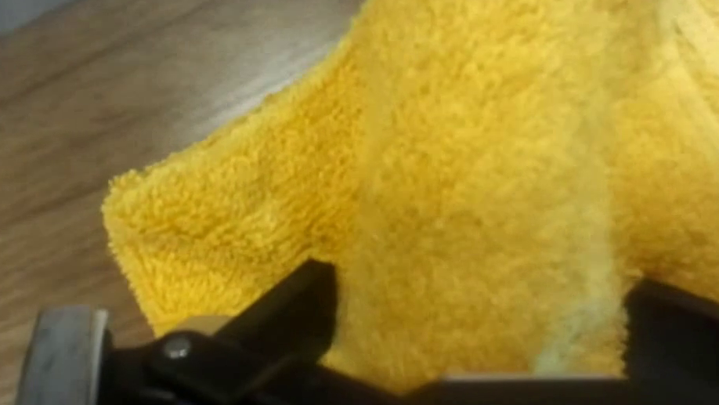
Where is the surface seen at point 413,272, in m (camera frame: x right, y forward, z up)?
(0.013, 0.133, -0.016)

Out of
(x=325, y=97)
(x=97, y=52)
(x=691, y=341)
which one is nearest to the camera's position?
(x=691, y=341)

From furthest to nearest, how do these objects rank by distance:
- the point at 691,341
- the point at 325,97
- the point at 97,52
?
the point at 97,52 > the point at 325,97 > the point at 691,341

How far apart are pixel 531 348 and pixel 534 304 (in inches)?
0.42

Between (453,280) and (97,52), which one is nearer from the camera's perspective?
(453,280)

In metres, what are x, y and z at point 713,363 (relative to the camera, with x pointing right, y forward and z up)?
(0.068, 0.112, -0.031)

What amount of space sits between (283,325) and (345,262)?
27 millimetres

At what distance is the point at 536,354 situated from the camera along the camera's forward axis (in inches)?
5.22

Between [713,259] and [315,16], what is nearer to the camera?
[713,259]

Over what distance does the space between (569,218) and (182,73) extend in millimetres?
112

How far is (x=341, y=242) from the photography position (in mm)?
141

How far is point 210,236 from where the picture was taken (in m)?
0.144

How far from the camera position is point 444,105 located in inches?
5.05

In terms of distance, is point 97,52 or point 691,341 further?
point 97,52

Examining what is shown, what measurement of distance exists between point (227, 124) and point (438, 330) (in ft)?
0.263

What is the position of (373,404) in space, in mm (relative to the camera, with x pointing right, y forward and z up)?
(2, 81, -28)

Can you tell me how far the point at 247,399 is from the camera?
85 mm

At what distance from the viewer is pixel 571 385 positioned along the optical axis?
0.089m

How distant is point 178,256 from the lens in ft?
0.477

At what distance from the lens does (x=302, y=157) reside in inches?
5.51

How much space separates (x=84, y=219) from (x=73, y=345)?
0.079 meters

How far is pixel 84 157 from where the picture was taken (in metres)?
0.169

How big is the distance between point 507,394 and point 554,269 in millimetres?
49
